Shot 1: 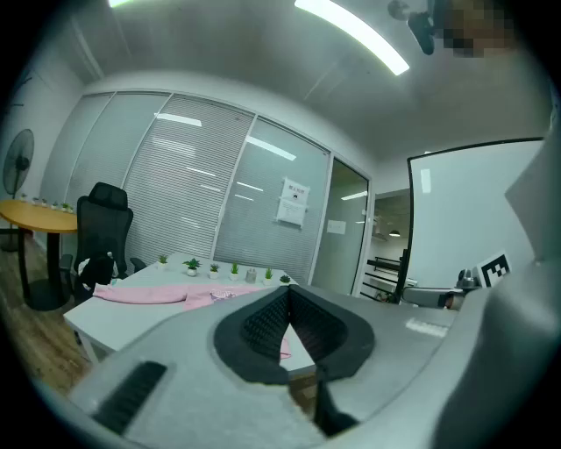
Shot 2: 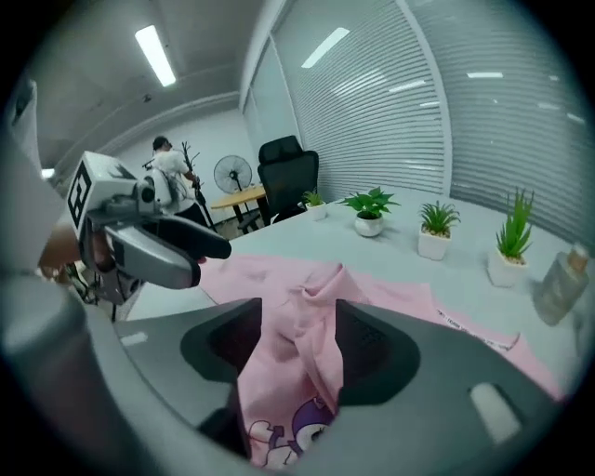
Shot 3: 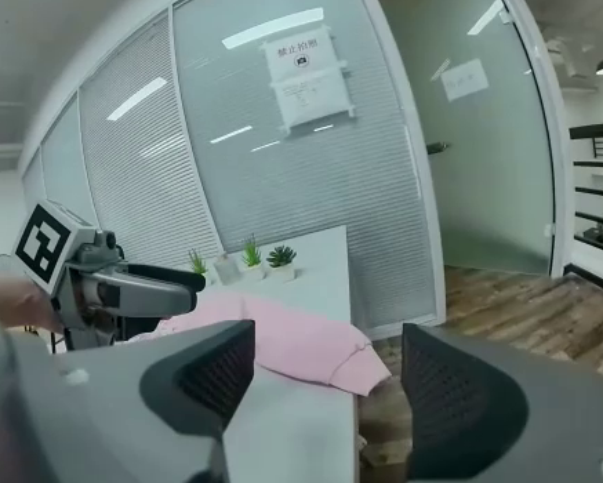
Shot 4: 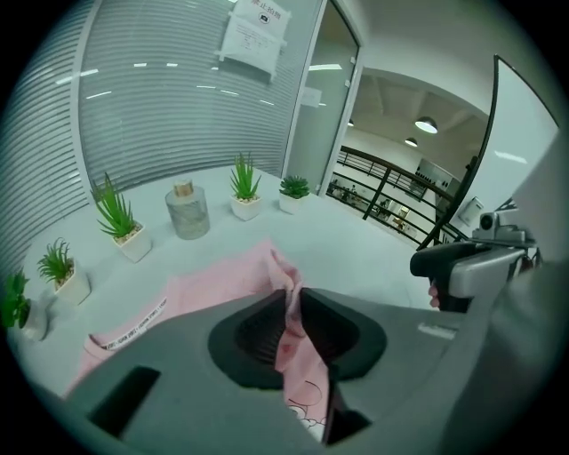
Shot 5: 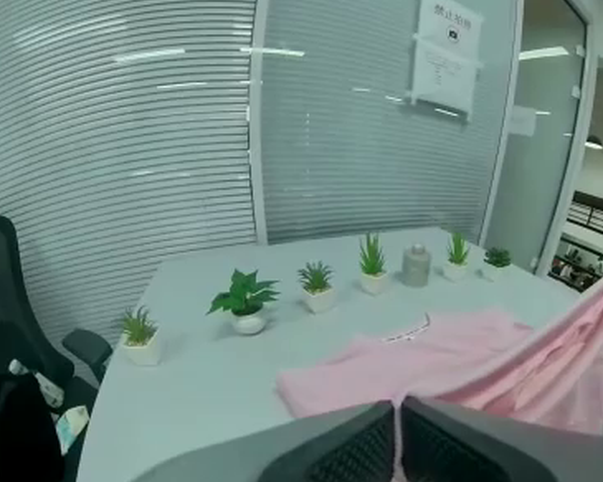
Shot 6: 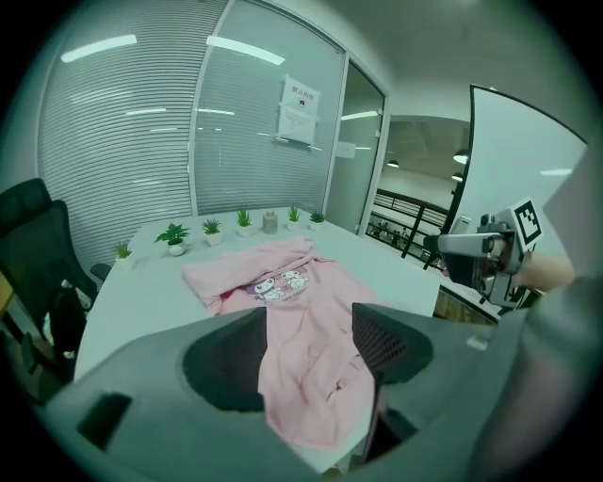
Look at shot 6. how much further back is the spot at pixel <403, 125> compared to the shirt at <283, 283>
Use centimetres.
290 centimeters
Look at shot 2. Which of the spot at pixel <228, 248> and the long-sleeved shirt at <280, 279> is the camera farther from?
the long-sleeved shirt at <280, 279>
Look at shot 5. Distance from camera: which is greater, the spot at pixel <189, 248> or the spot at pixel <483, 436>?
the spot at pixel <189, 248>
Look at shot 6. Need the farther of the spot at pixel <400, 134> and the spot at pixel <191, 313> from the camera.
the spot at pixel <400, 134>
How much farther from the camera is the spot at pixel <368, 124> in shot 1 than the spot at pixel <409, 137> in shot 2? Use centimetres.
134 centimeters
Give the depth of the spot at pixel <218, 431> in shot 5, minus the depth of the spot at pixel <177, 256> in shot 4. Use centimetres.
9 centimeters
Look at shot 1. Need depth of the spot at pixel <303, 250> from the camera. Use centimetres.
150 centimeters
